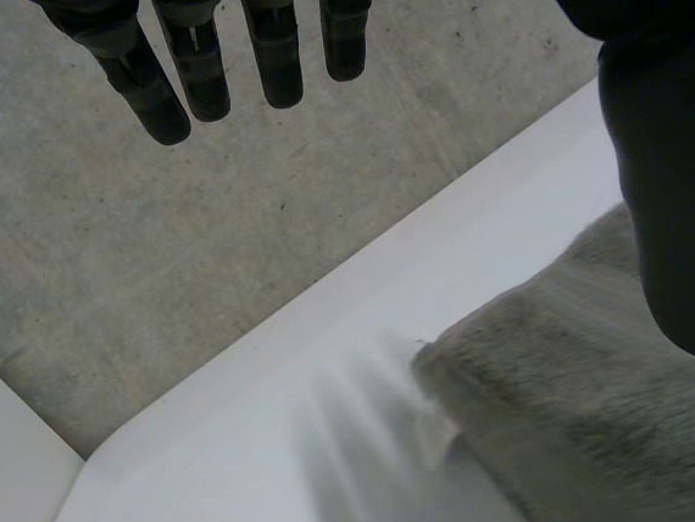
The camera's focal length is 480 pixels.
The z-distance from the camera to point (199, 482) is 0.344 meters.
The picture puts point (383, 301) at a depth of 0.418 meters.
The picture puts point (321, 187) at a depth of 0.587 meters.
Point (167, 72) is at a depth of 0.527 meters.
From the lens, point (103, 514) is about 0.395 meters away.
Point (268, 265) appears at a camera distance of 0.584 meters.
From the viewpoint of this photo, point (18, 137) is 0.501 meters away.
